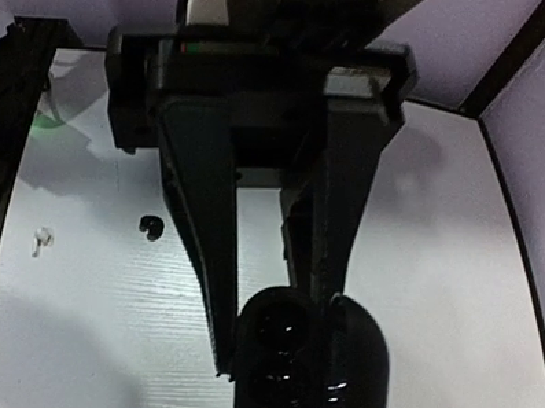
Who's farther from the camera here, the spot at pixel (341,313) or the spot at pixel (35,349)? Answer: The spot at pixel (35,349)
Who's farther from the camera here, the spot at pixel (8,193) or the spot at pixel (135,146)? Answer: The spot at pixel (8,193)
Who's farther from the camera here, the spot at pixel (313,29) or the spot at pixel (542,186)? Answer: The spot at pixel (542,186)
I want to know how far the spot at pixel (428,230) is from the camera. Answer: Approximately 62.0 cm
